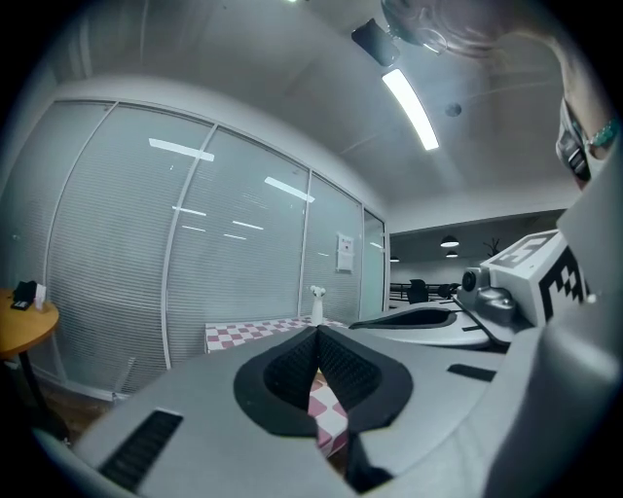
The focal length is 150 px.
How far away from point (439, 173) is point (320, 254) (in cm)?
262.0

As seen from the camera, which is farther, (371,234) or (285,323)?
(371,234)

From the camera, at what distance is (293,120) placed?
1.448 metres

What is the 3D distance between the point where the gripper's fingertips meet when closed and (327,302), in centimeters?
154.1

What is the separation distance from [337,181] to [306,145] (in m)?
0.608

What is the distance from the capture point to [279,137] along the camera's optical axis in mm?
1320

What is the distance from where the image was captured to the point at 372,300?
2217mm

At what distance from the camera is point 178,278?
0.748 m

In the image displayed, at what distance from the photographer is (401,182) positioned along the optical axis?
2580 mm

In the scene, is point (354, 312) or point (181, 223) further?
point (354, 312)

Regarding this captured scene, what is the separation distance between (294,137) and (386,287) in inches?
108.64

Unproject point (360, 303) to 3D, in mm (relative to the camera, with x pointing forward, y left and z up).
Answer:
(1956, -670, -749)

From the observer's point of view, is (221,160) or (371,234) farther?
(371,234)

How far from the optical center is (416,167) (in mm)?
2109

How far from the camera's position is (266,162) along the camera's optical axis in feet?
4.002

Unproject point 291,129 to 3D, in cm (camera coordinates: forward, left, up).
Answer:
(142.8, 25.4, 142.9)

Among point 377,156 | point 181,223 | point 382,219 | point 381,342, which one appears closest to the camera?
point 381,342

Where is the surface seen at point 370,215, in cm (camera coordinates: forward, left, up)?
(239.4, -98.3, 61.5)

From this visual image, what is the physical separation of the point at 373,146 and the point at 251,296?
259.0cm

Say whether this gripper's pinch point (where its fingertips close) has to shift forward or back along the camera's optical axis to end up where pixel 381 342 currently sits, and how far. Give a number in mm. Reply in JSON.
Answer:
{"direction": "back", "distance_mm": 37}

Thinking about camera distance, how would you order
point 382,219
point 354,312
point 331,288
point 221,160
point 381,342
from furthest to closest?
point 382,219 > point 354,312 > point 331,288 > point 221,160 > point 381,342

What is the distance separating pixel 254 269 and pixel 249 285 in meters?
0.126

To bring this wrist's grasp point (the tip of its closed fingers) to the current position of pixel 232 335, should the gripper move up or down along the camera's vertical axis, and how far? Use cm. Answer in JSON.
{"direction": "down", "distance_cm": 44.3}

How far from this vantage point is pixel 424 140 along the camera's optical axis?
4.091 feet

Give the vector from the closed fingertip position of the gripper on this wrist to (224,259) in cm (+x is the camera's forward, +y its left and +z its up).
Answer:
(84.9, 64.4, -0.5)

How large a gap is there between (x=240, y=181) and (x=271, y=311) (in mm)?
1107

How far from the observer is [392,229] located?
266.2cm
